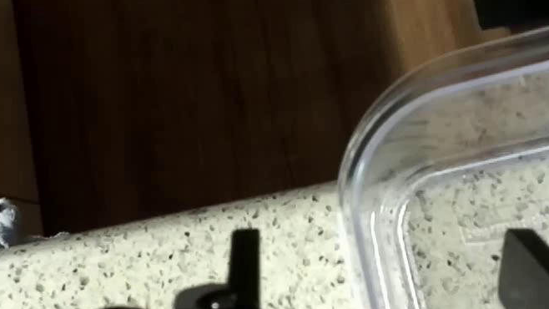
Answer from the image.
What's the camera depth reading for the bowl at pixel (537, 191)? ~250 mm
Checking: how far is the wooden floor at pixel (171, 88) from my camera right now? ~1206 mm
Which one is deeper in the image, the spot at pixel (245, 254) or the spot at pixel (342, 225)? the spot at pixel (342, 225)
